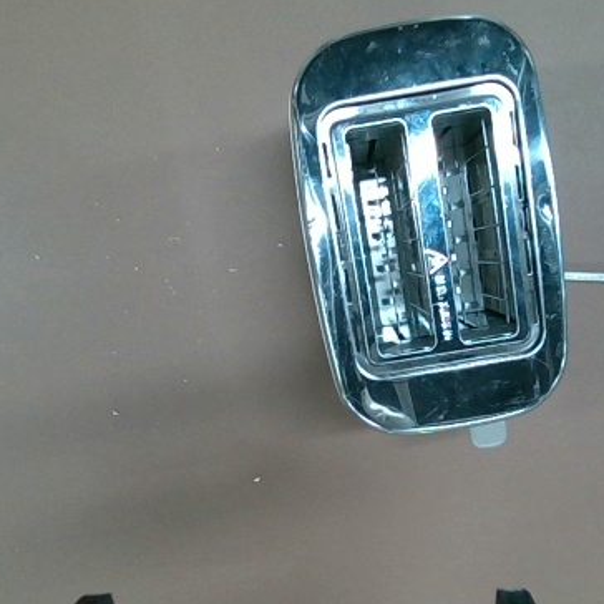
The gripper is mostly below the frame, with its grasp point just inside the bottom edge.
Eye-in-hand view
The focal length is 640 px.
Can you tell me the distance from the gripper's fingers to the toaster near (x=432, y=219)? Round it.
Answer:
11 in
